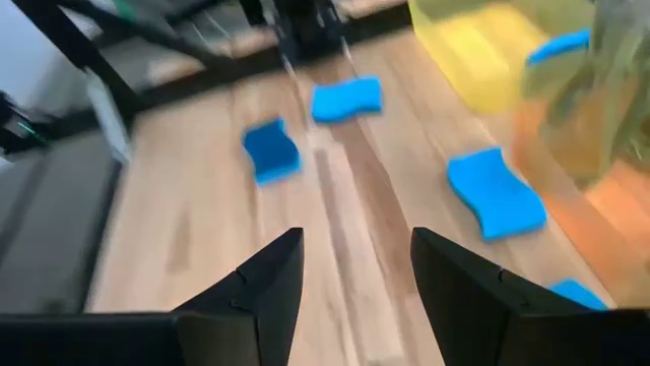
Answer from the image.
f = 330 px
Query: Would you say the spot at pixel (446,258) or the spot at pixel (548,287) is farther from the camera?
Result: Looks like the spot at pixel (548,287).
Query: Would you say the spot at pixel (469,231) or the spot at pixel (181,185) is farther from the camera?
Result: Looks like the spot at pixel (181,185).
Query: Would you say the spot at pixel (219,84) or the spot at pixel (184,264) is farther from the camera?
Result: Looks like the spot at pixel (219,84).
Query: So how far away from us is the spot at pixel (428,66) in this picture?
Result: Close to 522mm.
